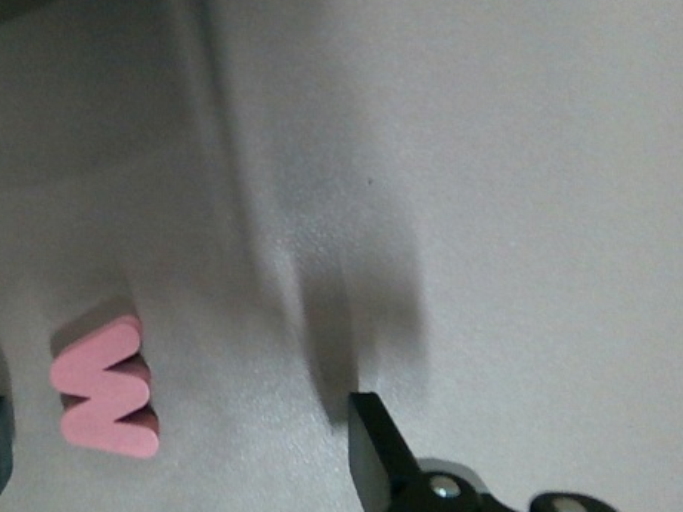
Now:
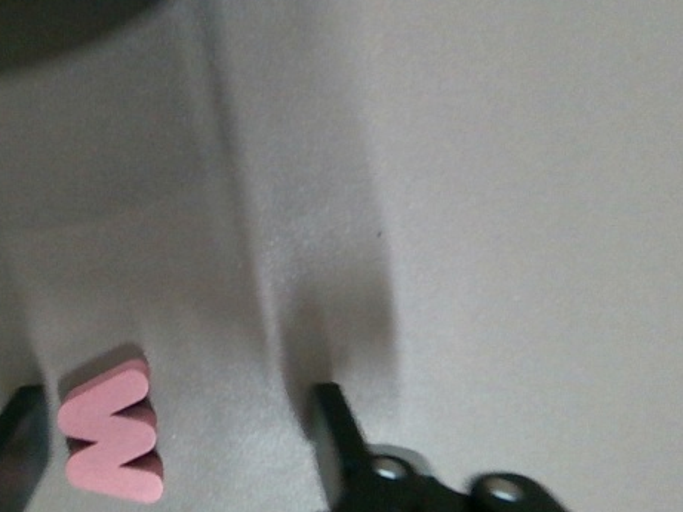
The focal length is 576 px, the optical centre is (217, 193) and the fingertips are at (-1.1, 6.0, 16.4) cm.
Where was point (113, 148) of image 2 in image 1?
[97, 102]
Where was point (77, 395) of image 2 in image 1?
[69, 352]
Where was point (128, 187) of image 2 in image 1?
[113, 140]
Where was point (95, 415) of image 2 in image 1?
[88, 370]
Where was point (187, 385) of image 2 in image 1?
[180, 341]
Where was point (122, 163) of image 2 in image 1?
[106, 117]
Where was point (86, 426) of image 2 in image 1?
[79, 382]
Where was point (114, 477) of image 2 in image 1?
[109, 432]
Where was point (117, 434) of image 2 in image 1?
[111, 389]
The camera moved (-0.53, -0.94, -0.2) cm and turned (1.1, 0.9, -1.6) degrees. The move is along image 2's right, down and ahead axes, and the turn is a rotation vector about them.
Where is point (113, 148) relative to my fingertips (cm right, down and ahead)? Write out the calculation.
In image 1: (97, 102)
Lens distortion: small
Without the rotation = (97, 102) rotated by (-1.1, -0.9, 1.6) degrees = (90, 110)
Parallax in y = 110 - 148 = -38 px
Pixels from centre = 110 - 193 = -83 px
Depth = (focal length * move down - pixels from centre * move ahead) / parallax = (576 * (-0.94) - (-83) * (-0.2)) / (-38) = (-541.44 - 16.6) / (-38) = -558.04 / (-38) = 14.7 cm
Right of the camera = (x - centre x) * depth / focal length = (113 - 217) * 14.7 / 576 = -2.7 cm
Down from the camera = (y - centre y) * depth / focal length = (148 - 193) * 14.7 / 576 = -1.1 cm
From the fingertips = (right, down, depth) - fingertips = (-2.7, -1.1, 14.7) - (-1.1, 6.0, 16.4) = (-1.6, -7.1, -1.7) cm
If I closed now, would that point be between the fingertips? no
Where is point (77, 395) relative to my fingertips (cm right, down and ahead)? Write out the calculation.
In image 1: (69, 352)
Lens distortion: small
Without the rotation = (69, 352) rotated by (-1.1, -0.9, 1.6) degrees = (54, 360)
Parallax in y = 360 - 395 = -35 px
Pixels from centre = 360 - 193 = 167 px
Depth = (focal length * move down - pixels from centre * move ahead) / parallax = (576 * (-0.94) - 167 * (-0.2)) / (-35) = (-541.44 - (-33.4)) / (-35) = -508.04 / (-35) = 14.5 cm
Right of the camera = (x - centre x) * depth / focal length = (77 - 217) * 14.5 / 576 = -3.5 cm
Down from the camera = (y - centre y) * depth / focal length = (395 - 193) * 14.5 / 576 = 5.1 cm
From the fingertips = (right, down, depth) - fingertips = (-3.5, 5.1, 14.5) - (-1.1, 6.0, 16.4) = (-2.4, -0.9, -1.9) cm
If I closed now, would that point be between the fingertips? maybe
